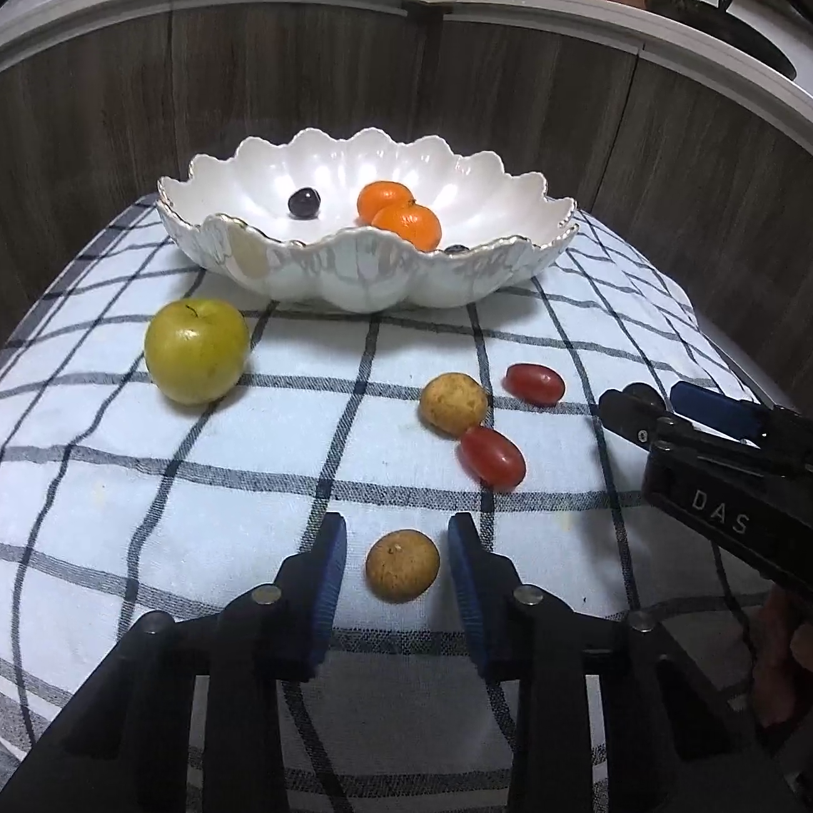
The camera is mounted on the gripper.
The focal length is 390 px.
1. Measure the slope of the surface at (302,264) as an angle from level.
68°.
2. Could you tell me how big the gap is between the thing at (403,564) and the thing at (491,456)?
3.9 cm.
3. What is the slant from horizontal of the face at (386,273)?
67°.
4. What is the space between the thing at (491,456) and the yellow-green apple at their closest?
9.3 cm.
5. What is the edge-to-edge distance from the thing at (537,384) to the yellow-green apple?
11.9 cm.
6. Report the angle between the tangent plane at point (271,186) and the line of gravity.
42°.
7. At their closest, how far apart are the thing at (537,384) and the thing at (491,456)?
4.1 cm.
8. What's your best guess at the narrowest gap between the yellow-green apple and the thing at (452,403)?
7.4 cm.
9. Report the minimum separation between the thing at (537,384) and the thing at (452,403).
3.0 cm.
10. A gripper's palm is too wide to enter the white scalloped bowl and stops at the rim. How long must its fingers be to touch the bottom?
6.0 cm.
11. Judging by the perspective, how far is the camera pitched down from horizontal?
48°.
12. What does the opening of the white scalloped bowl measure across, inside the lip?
27.2 cm.
